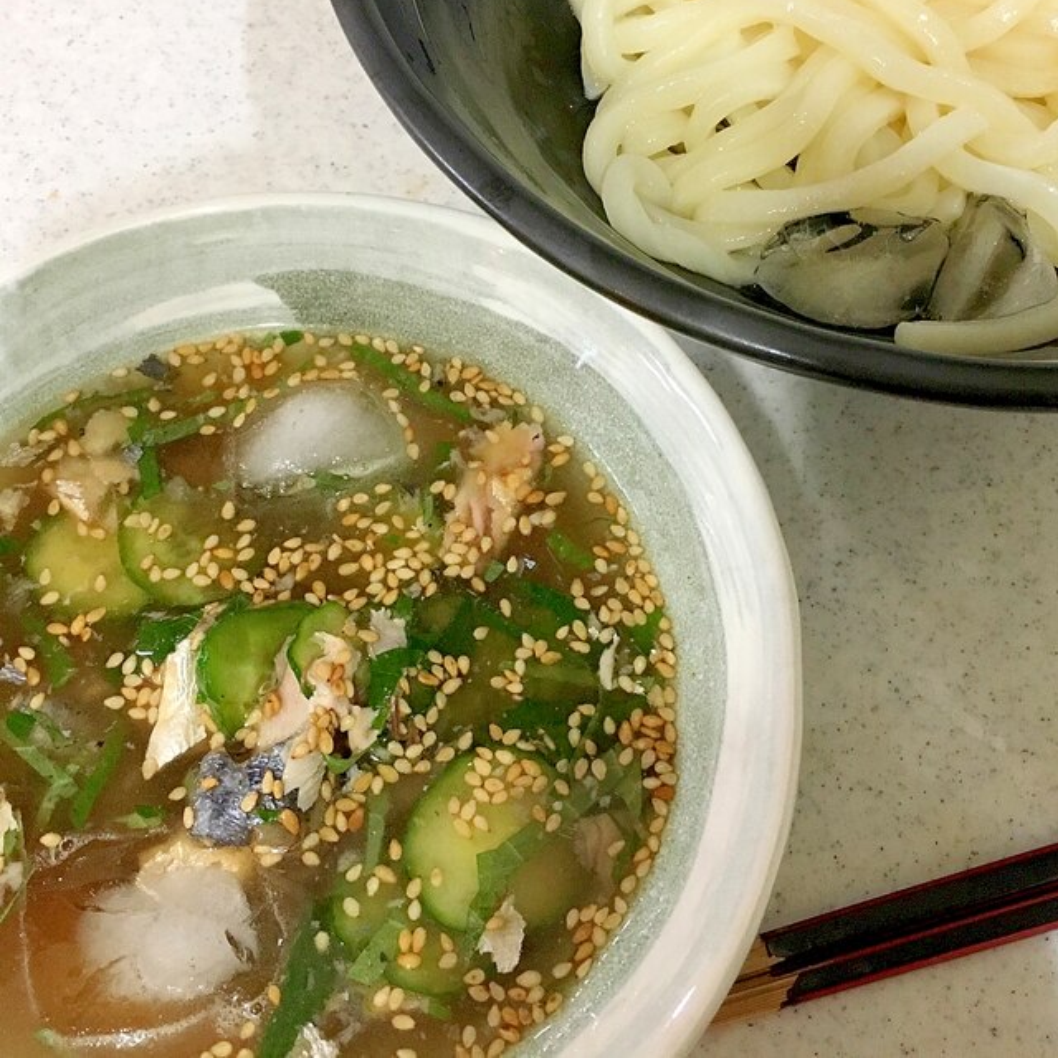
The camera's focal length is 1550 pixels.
From this vantage point, how far off is the cucumber slice at (463, 852)? Measure in metres. Just the number. 0.239
If I'm looking through this camera, how far away is the shredded green herb at (410, 384)? Measure in metres. Just the number. 0.273
i need the depth for pixel (58, 374)
Measure in metres. Just the number. 0.266
Please report the distance between the lens and pixel (766, 212). Measure in metres. Just the number. 0.243
Tell me the distance from the viewpoint to pixel (217, 739). Measure in metres. Just the number. 0.246
the depth at pixel (538, 278)? Measure in metres. Just the number. 0.258
